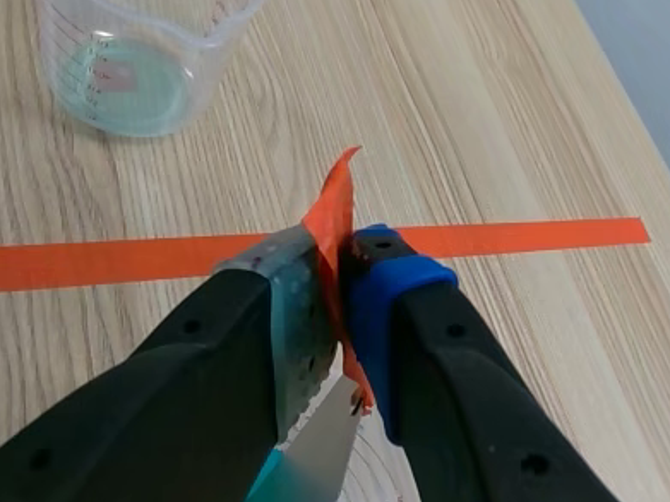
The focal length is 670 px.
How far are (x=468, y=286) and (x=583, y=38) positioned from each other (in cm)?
30.0

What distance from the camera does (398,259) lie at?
0.353 ft

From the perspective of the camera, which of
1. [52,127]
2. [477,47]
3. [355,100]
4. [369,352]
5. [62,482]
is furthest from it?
[477,47]

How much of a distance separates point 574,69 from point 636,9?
47.8 cm

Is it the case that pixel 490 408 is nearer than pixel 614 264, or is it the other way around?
pixel 490 408

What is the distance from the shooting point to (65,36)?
0.267m

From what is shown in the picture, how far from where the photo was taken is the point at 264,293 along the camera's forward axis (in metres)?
0.101

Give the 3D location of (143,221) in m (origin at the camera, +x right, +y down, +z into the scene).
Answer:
(-0.084, -0.013, 0.308)

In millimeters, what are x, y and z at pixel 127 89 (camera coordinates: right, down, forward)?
(-85, -66, 285)

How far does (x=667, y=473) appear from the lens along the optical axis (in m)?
0.349

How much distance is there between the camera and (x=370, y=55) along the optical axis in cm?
42.3

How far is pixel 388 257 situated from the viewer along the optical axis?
10.8cm

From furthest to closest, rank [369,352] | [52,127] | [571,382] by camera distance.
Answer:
[571,382] > [52,127] > [369,352]

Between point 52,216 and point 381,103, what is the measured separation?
198 mm

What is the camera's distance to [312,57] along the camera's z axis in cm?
40.2

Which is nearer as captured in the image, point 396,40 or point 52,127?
point 52,127

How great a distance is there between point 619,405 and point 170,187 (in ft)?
0.863

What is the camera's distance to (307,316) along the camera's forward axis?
11.6 centimetres

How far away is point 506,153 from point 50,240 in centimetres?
27.3

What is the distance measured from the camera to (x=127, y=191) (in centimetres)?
31.3

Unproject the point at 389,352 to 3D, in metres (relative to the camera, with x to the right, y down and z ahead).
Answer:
(0.009, 0.016, 0.105)

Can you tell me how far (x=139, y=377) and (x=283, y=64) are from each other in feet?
1.099

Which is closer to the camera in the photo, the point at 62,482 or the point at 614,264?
the point at 62,482
